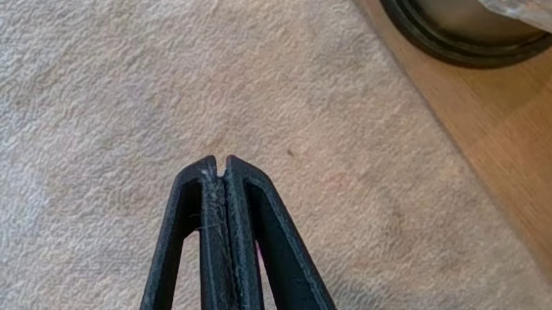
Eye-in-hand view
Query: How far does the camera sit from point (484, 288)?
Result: Point (484, 288) sits about 0.687m away.
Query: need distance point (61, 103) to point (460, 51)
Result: Approximately 0.409m.
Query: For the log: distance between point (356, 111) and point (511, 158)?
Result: That's roughly 0.168m.
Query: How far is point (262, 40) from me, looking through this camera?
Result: The depth is 0.679m.
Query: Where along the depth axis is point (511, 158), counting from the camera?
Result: It's about 0.714m away.
